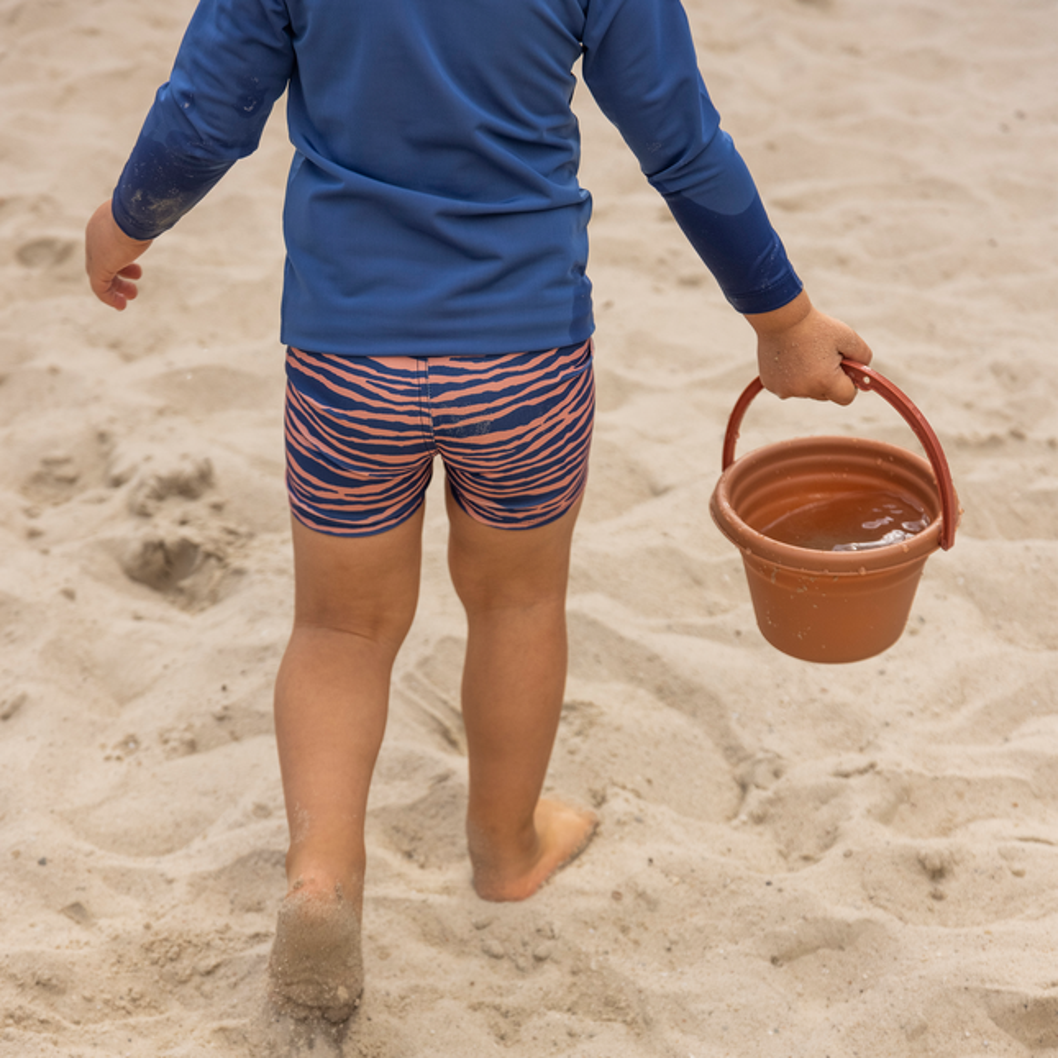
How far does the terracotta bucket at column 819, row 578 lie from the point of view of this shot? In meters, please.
Somewhere near 1.258 meters.
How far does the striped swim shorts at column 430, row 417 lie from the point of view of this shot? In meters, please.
Somewhere near 1.148 meters.
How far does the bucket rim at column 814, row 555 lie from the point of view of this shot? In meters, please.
Somewhere near 1.237 meters.
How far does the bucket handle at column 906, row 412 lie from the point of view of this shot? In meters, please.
Somewhere near 1.240 meters.
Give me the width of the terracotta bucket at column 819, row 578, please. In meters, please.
roughly 0.181 meters
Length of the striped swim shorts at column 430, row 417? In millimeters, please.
It comes to about 206 millimeters.
